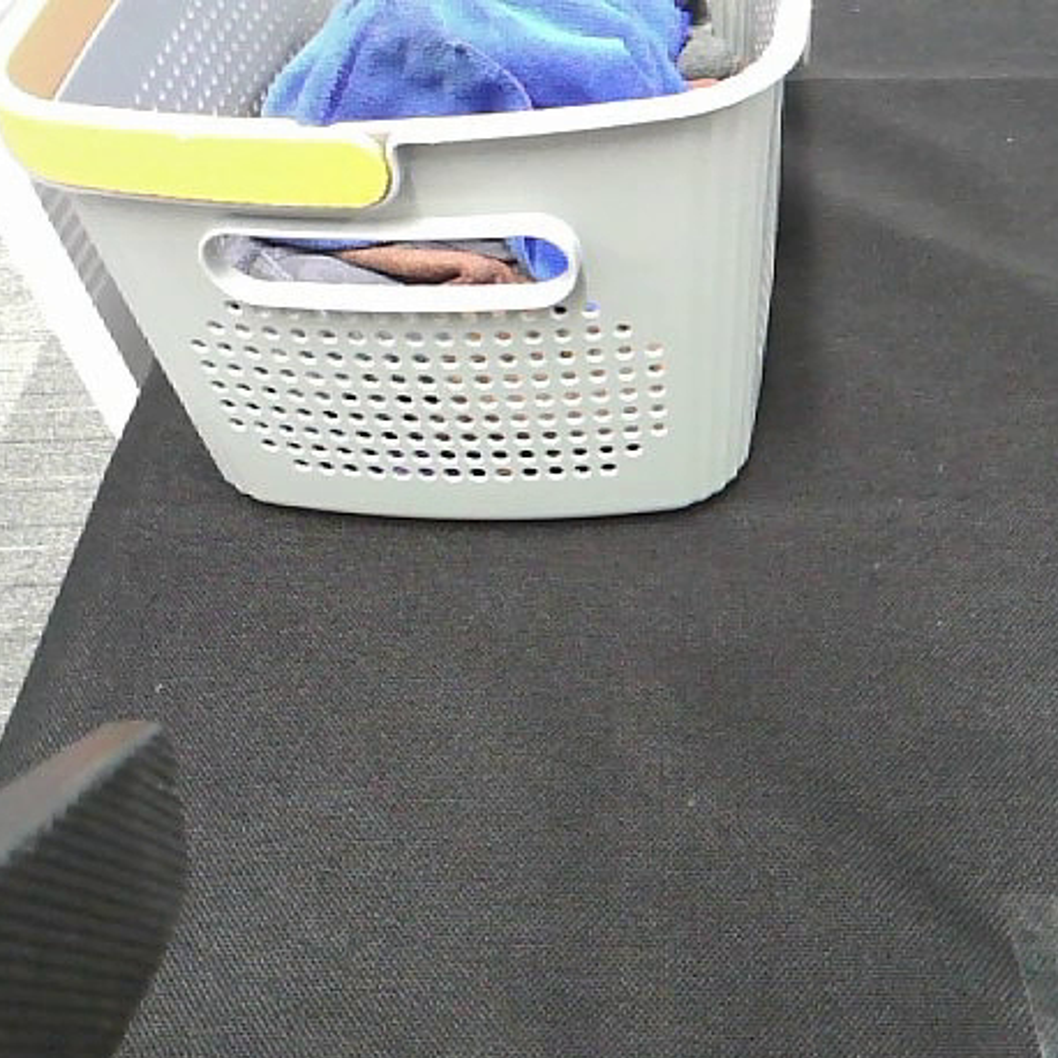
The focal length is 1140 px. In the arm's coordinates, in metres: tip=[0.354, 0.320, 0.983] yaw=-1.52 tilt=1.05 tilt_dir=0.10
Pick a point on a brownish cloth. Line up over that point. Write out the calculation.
Brownish cloth: pixel (440, 266)
Where the gripper would land: below the image
Error right in the image ≈ -0.096 m
Error up in the image ≈ 0.339 m
Image right, in the arm's axes = (cos(yaw), sin(yaw)) = (cos(-1.52), sin(-1.52)) = (0.051, -0.999)
Image up, in the arm's axes = (-sin(yaw), cos(yaw)) = (0.999, 0.051)
Move = error right * image right + error up * image up = -0.096 * (0.051, -0.999) + 0.339 * (0.999, 0.051) = (0.334, 0.113) m
Target = tip + move = (0.354, 0.320) + (0.334, 0.113) = (0.688, 0.433) m
Length of the move = sqrt(0.334^2 + 0.113^2) = 0.353 m
Lined up before the move (within 0.02 m)? 0.353 >= 0.02, so no
